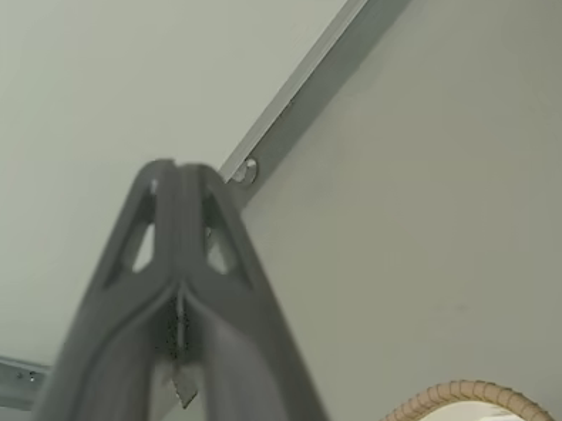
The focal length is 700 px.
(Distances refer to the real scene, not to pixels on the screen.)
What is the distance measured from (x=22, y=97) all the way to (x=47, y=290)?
293mm

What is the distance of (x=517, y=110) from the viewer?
624mm

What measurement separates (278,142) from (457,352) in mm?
360

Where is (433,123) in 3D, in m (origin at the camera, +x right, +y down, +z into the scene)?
(0.142, -0.084, 0.692)

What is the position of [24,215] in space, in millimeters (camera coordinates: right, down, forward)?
(-293, 8, 776)

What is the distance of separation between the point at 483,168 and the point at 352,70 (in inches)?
8.90

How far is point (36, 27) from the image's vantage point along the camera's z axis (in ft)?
2.052

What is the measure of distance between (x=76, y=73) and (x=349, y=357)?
1.249 ft

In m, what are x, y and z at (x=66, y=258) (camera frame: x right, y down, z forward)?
(-0.261, 0.060, 0.838)

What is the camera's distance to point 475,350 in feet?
1.959

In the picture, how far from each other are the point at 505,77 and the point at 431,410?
32.8 cm

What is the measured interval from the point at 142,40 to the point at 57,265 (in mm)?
322

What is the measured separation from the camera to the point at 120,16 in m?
0.646

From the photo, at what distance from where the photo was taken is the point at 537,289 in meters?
0.571

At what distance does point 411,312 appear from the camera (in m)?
0.655

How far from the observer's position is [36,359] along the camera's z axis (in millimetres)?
946

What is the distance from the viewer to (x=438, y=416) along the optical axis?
1.446ft

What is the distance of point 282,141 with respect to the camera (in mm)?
867
